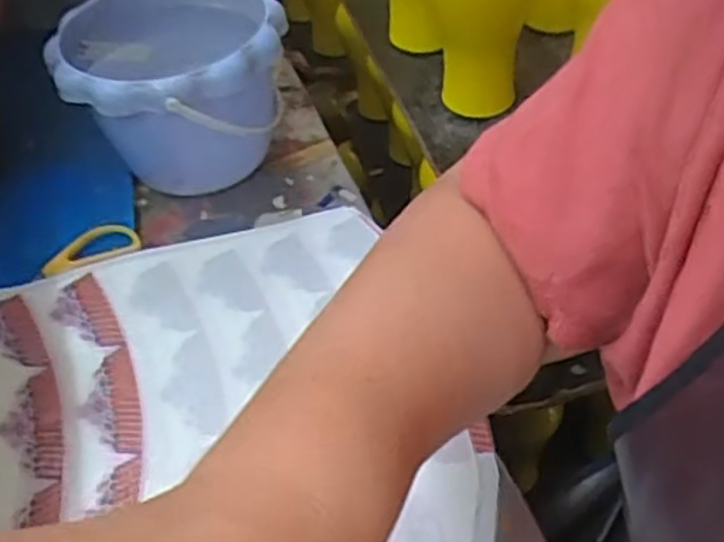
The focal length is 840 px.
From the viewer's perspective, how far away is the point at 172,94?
1.725 ft

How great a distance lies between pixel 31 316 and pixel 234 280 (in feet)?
0.422

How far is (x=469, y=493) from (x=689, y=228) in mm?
216

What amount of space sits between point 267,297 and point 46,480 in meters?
0.167

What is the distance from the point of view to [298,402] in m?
0.248

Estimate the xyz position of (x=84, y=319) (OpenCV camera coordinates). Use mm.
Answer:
(-175, 31, 541)

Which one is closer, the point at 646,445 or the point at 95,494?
the point at 646,445

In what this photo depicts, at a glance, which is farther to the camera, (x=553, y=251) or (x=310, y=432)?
(x=553, y=251)

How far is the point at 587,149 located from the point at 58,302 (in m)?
0.384

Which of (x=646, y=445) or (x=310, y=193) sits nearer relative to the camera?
(x=646, y=445)

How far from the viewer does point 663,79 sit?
0.839 feet

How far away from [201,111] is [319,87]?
2.594ft

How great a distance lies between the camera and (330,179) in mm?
631

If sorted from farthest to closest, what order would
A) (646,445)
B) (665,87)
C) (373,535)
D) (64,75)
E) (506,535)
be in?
(64,75) → (506,535) → (646,445) → (665,87) → (373,535)

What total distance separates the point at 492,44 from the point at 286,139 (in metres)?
0.209

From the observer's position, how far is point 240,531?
7.83 inches

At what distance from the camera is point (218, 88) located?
540 millimetres

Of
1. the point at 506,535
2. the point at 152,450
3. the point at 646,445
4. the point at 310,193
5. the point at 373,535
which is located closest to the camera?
the point at 373,535

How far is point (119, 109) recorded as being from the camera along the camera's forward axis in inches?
20.83

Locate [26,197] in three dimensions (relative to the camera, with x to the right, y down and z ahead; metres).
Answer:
(-0.248, -0.054, 0.638)

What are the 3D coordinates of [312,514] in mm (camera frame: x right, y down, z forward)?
(-12, 62, 212)

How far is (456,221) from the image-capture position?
1.121 feet

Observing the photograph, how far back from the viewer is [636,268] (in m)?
0.300
